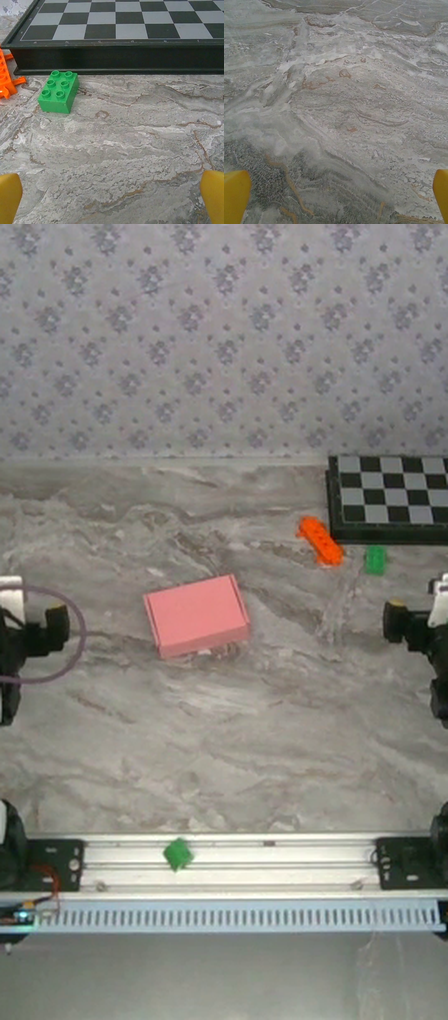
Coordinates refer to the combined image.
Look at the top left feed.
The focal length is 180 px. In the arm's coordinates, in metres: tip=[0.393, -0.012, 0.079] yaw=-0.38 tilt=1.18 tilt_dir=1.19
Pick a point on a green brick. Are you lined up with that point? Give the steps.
Green brick: pixel (58, 92)
Going straight down, the gripper lands at: (112, 212)
Gap right in the image ≈ -0.055 m
Gap up in the image ≈ 0.110 m
Image right, in the arm's axes = (cos(yaw), sin(yaw)) = (cos(-0.38), sin(-0.38)) = (0.929, -0.371)
Image up, in the arm's axes = (-sin(yaw), cos(yaw)) = (0.371, 0.929)
Move = gap right × image right + gap up × image up = -0.055 × (0.929, -0.371) + 0.110 × (0.371, 0.929) = (-0.010, 0.123) m
Goal = tip + move = (0.393, -0.012) + (-0.010, 0.123) = (0.383, 0.111) m
Distance to move = √((-0.010)² + 0.123²) = 0.123 m
Lined up (within 0.02 m)? 0.123 ≥ 0.02, so no
